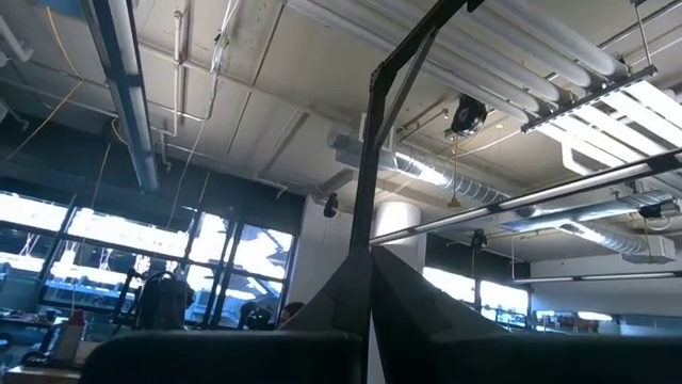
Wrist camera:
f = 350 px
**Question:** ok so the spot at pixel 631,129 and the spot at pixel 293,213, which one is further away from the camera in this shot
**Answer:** The spot at pixel 293,213.

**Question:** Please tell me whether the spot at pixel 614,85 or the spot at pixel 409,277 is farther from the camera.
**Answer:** The spot at pixel 614,85.

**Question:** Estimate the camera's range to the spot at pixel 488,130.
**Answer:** 310cm.

